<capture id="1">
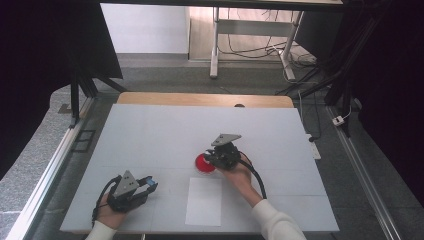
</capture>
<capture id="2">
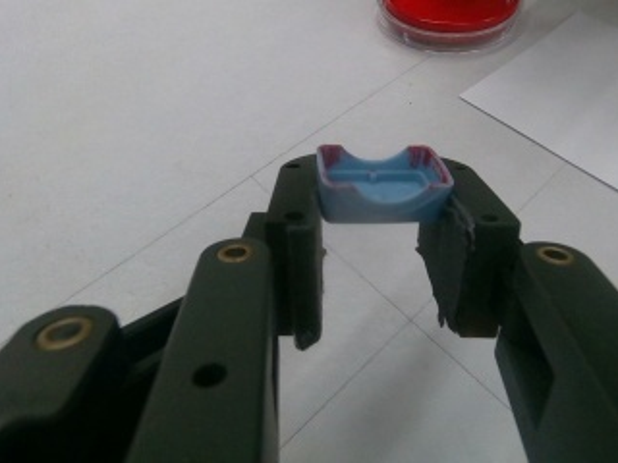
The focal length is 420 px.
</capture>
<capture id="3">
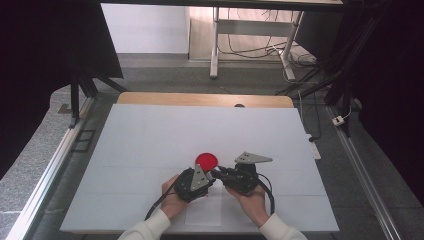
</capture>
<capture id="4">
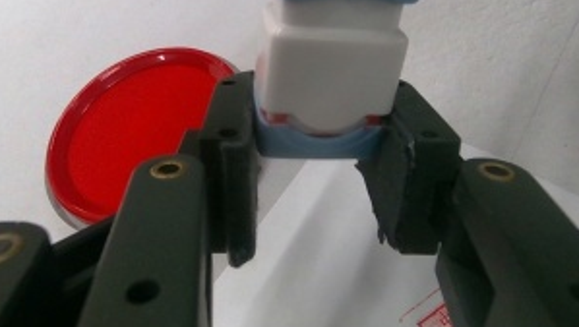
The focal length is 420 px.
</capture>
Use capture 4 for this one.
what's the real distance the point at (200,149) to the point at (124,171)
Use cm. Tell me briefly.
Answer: Around 7.3 cm.
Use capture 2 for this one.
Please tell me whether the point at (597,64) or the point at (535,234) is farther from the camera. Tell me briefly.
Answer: Looks like the point at (597,64).
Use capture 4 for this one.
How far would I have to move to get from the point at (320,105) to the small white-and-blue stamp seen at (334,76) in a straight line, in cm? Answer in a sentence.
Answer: My estimate is 0.7 cm.
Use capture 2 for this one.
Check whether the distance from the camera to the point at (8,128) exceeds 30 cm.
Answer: no
